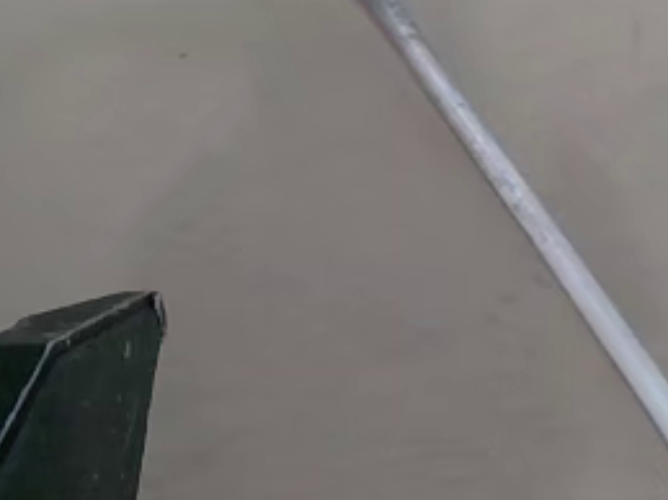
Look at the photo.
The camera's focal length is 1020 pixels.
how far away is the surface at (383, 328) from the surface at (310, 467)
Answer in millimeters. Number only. 34
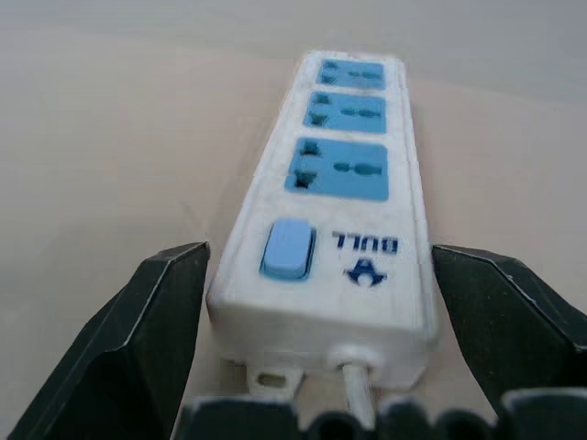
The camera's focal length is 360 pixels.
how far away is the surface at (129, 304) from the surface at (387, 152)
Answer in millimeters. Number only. 100
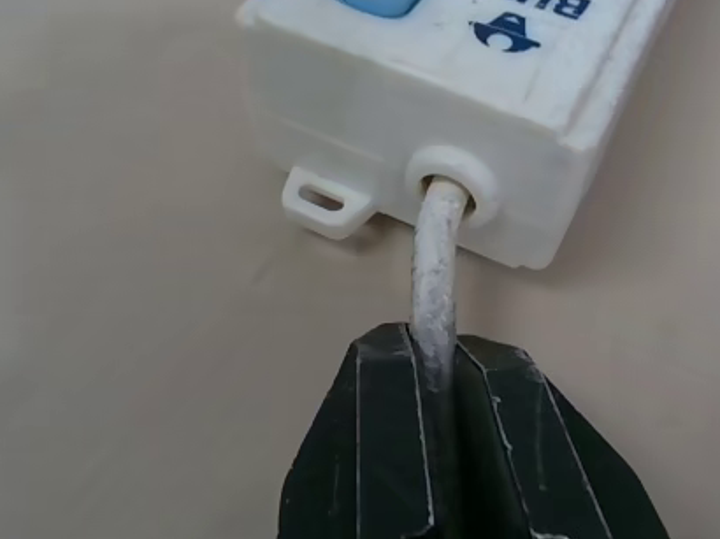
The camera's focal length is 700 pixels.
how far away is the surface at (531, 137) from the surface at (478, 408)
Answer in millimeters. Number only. 49
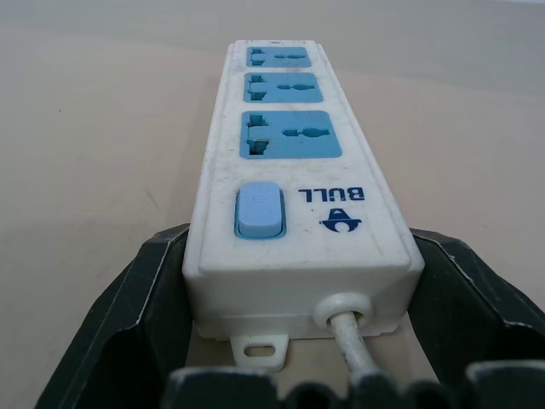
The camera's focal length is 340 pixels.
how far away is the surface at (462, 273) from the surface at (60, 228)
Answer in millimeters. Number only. 124
